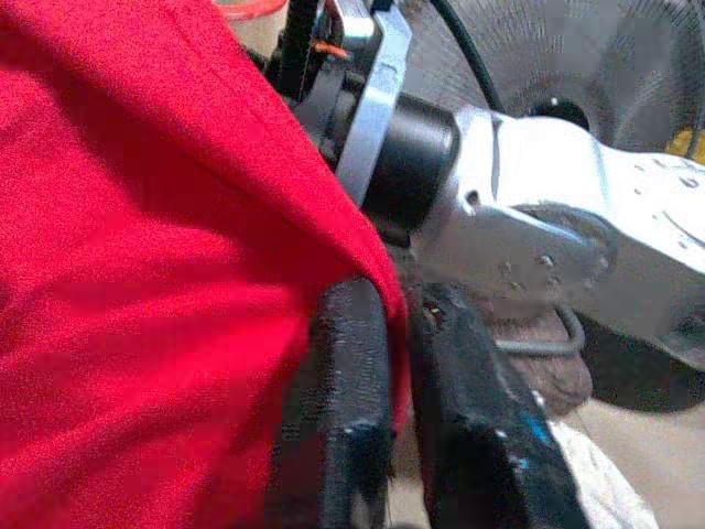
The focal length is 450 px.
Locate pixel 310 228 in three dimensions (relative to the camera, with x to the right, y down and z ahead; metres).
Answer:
(-0.009, -0.008, 0.092)

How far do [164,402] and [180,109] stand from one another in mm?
62

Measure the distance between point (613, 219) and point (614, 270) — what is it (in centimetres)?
2.0

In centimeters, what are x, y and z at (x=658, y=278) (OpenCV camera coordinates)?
(9.8, 0.4, 14.1)

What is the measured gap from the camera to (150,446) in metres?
0.096

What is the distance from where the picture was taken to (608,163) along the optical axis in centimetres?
14.4

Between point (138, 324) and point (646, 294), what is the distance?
153 mm

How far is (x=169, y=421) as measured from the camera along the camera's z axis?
97mm

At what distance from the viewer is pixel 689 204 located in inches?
5.62

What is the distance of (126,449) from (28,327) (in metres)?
0.032

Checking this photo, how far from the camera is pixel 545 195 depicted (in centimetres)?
13.2

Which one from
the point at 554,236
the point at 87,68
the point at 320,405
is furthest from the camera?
the point at 554,236

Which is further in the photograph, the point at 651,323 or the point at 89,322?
the point at 651,323

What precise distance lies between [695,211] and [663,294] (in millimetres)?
29

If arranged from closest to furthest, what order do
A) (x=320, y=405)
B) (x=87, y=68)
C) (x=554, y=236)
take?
(x=320, y=405) → (x=87, y=68) → (x=554, y=236)

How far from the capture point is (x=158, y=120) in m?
0.092

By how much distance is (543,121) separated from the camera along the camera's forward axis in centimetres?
14.4

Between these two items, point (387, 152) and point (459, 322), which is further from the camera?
point (387, 152)

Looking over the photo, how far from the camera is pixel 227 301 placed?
0.329 feet

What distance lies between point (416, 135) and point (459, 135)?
0.051 feet

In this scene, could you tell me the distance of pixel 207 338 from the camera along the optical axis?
10.1cm

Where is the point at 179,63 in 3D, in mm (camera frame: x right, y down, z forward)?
(-35, -41, 91)

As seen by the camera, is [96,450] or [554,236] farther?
[554,236]
